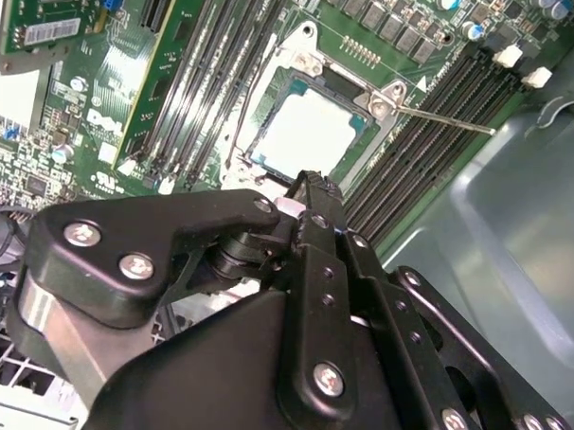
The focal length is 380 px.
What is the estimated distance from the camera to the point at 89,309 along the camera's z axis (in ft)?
0.213

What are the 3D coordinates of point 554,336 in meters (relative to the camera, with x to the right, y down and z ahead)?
(0.101, 0.046, 0.140)

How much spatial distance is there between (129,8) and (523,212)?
0.704 feet

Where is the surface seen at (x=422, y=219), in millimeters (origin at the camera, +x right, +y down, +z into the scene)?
(87, 3, 241)

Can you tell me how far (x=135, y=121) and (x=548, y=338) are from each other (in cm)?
20.2

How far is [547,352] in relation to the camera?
0.138 meters

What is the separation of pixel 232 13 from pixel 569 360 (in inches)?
7.93

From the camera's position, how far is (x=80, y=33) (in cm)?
16.5

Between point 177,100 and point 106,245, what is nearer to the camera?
point 106,245

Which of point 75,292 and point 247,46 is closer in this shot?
point 75,292

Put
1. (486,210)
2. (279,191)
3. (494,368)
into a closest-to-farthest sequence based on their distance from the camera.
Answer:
(494,368) → (486,210) → (279,191)

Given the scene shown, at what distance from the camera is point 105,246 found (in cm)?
6.9

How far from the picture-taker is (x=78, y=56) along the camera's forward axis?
0.636 feet

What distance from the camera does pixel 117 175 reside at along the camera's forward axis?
233mm

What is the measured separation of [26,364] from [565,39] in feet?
1.200

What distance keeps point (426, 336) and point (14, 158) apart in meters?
0.251

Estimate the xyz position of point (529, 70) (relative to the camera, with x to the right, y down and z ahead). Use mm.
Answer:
(117, -70, 179)

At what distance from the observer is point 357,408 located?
6.8cm

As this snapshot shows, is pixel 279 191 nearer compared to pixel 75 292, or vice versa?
pixel 75 292

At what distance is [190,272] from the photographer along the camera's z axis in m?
0.100

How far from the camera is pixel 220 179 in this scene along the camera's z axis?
232 mm

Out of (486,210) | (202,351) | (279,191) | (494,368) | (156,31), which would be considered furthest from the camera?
(279,191)

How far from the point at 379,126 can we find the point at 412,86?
27mm
